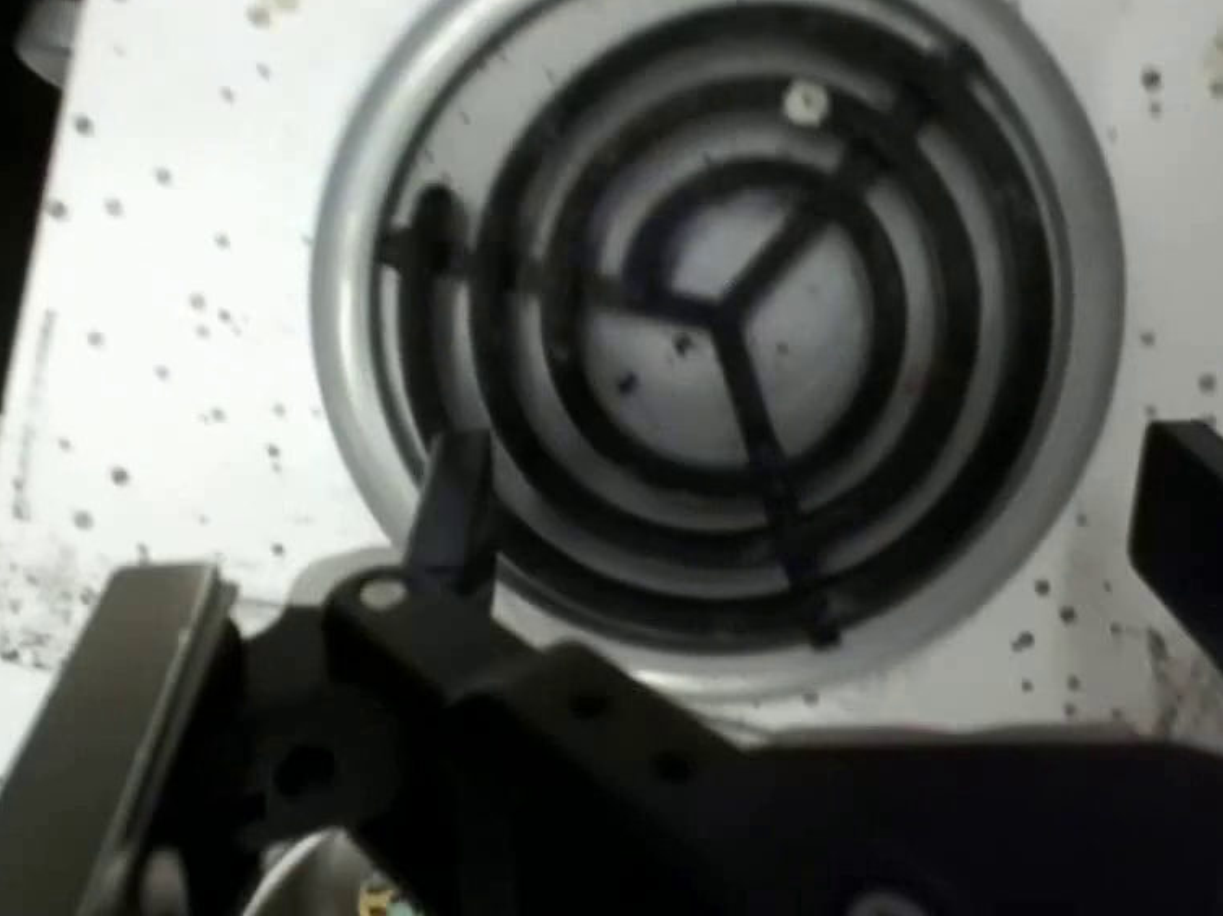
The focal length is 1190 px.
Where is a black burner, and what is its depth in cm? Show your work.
Position in the image: (795, 537)
Edges: (584, 70), (919, 583)
Apparent size = √((919 − 584)² + (583 − 70)²) = 613 px
True size ≈ 10.2 cm
Depth = focal length × true size ÷ apparent size = 1190 × 10.2 ÷ 613 = 19.8 cm
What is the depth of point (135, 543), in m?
0.21
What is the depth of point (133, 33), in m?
0.20
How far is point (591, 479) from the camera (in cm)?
20.5
